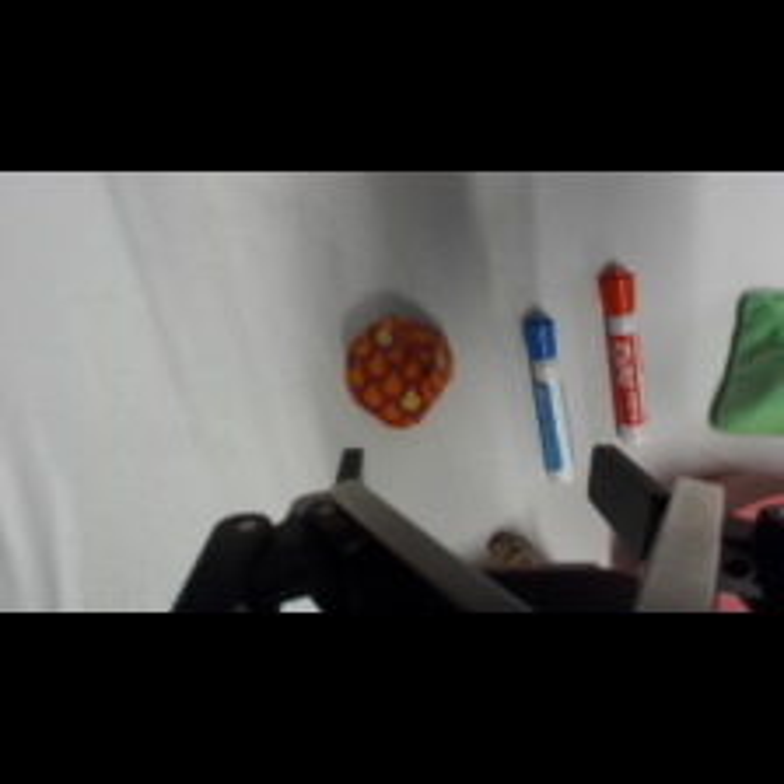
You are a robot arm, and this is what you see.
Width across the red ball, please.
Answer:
2.4 in.
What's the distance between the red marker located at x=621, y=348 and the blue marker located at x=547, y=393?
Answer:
2.1 in.
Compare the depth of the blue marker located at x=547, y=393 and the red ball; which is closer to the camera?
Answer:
The red ball.
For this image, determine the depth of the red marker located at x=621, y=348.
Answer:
10.9 in.
